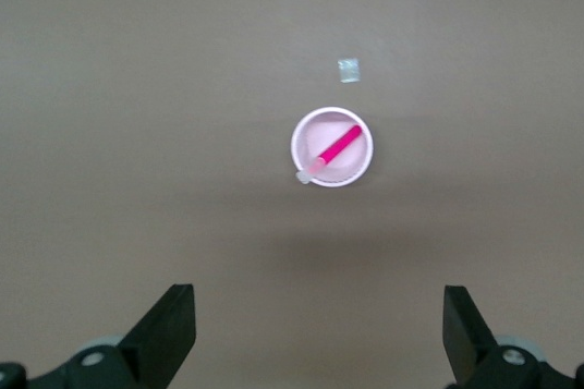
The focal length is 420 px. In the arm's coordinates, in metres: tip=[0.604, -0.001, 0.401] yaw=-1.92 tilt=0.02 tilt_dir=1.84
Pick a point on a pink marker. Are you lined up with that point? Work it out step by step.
Pink marker: at (328, 155)
Going straight down, the gripper lands at: (344, 153)
Offset right in the image ≈ -0.017 m
Offset up in the image ≈ 0.006 m
Image right, in the arm's axes = (cos(yaw), sin(yaw)) = (cos(-1.92), sin(-1.92)) = (-0.342, -0.940)
Image up, in the arm's axes = (-sin(yaw), cos(yaw)) = (0.940, -0.342)
Move = offset right * image right + offset up * image up = -0.017 * (-0.342, -0.940) + 0.006 * (0.940, -0.342) = (0.011, 0.014) m
Target = tip + move = (0.604, -0.001) + (0.011, 0.014) = (0.615, 0.013) m
Distance to move = sqrt(0.011^2 + 0.014^2) = 0.018 m
Lined up (within 0.02 m)? 0.018 < 0.02, so yes
